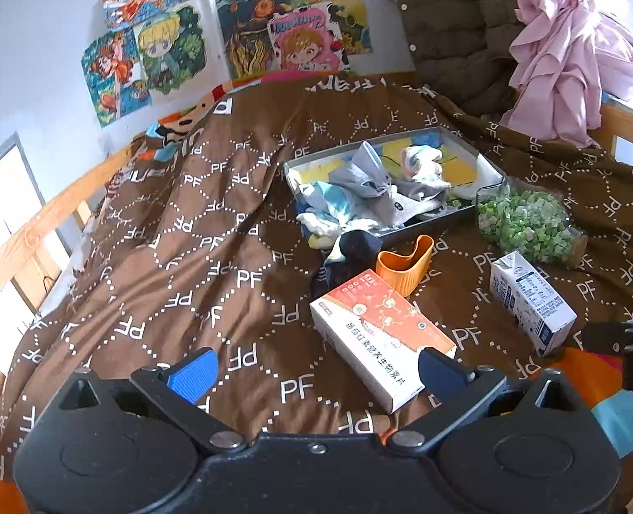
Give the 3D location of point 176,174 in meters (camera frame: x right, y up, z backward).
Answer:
(-0.296, 0.178, -0.597)

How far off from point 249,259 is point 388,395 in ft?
0.87

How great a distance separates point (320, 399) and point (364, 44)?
1203 millimetres

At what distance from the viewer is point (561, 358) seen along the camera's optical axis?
240mm

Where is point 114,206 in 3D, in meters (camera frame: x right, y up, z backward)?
(-0.453, 0.119, -0.587)

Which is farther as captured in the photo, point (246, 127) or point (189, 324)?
point (246, 127)

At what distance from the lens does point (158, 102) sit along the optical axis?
0.98 metres

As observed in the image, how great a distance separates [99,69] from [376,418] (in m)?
1.43

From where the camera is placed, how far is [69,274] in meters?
0.45

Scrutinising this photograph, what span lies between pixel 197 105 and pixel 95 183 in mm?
489

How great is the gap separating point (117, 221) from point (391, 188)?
0.52m

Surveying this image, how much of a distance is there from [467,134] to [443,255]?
0.38 metres

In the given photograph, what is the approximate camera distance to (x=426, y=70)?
0.77 metres

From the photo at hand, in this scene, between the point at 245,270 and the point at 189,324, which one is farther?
the point at 245,270

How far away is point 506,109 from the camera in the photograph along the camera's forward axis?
653 millimetres

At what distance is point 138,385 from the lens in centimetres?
7.7

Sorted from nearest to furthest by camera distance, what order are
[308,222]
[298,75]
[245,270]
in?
[245,270] → [308,222] → [298,75]

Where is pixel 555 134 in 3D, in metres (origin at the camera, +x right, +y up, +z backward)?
(0.464, 0.250, -0.440)

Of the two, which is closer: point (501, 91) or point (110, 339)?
point (110, 339)

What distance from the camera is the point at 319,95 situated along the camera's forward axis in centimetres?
67.8

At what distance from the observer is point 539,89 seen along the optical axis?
1.399 ft

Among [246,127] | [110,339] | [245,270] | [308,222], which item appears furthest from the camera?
[246,127]

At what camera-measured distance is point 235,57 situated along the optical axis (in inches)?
37.41
